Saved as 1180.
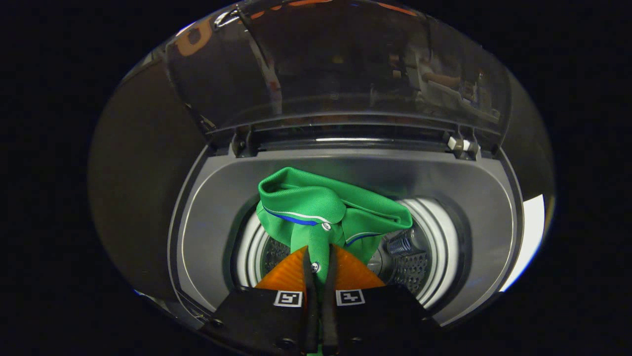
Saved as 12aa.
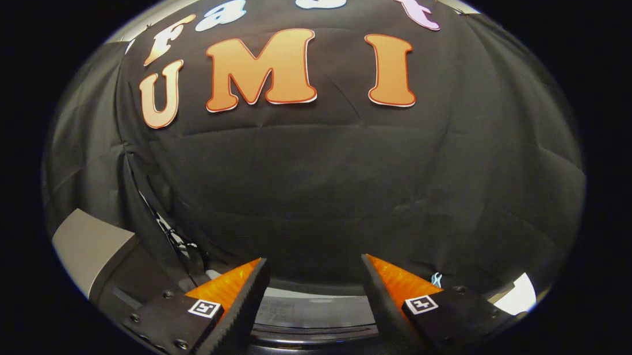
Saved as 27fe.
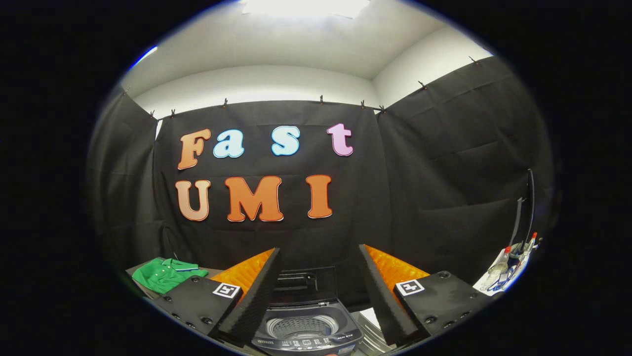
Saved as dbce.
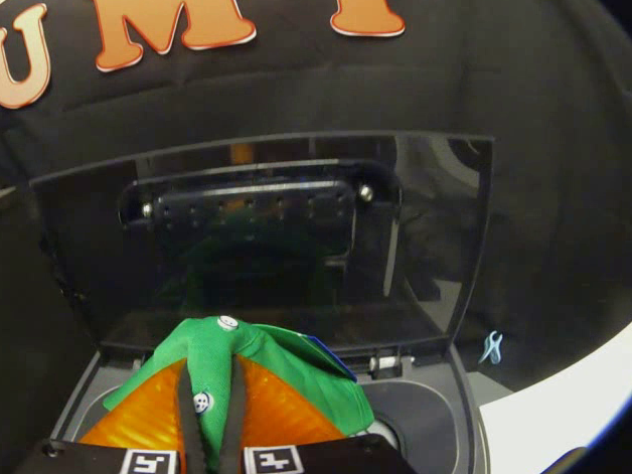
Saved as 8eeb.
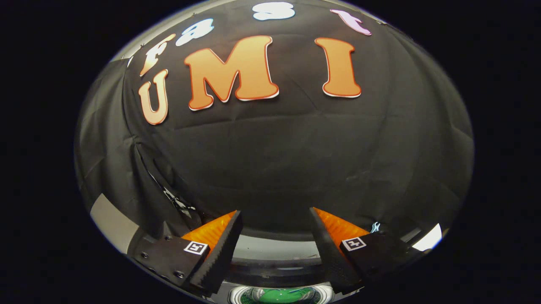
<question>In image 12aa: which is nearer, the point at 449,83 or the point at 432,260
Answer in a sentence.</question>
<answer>The point at 449,83 is in front.</answer>
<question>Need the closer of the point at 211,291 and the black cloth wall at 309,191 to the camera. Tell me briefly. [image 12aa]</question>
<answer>The point at 211,291, it seems.</answer>
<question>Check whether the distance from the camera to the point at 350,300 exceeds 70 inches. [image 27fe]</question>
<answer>No</answer>
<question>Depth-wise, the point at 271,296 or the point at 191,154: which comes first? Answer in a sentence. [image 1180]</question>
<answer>It's the point at 271,296.</answer>
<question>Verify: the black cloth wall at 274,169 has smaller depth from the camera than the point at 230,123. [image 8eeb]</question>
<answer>No</answer>
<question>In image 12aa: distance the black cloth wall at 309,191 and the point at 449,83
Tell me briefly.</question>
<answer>roughly 28.6 inches</answer>
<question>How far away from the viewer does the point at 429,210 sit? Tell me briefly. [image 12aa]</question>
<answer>Depth: 26.7 inches.</answer>
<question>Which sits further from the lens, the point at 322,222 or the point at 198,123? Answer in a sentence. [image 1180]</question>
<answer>That would be the point at 198,123.</answer>
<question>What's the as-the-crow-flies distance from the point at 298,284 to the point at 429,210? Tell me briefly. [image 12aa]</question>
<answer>~34.3 inches</answer>
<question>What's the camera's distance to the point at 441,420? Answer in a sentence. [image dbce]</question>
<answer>It's 10.8 inches away.</answer>
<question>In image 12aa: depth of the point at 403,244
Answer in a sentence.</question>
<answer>That's 30.1 inches.</answer>
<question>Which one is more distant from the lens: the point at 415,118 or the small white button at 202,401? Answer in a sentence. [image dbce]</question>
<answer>The point at 415,118 sits farther back.</answer>
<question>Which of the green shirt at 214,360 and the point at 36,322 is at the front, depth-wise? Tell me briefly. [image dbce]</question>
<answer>The green shirt at 214,360.</answer>
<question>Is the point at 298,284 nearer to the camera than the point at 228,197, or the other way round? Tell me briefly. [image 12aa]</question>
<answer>Closer: the point at 228,197</answer>
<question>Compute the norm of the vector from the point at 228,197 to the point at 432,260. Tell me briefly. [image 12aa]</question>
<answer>Best guess: 43.2 inches.</answer>
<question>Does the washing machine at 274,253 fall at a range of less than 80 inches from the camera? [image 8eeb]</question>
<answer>Yes</answer>
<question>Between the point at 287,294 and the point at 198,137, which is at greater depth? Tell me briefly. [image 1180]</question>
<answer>Probably the point at 198,137.</answer>
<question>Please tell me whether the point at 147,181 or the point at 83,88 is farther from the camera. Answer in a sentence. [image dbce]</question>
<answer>The point at 83,88 lies farther out.</answer>
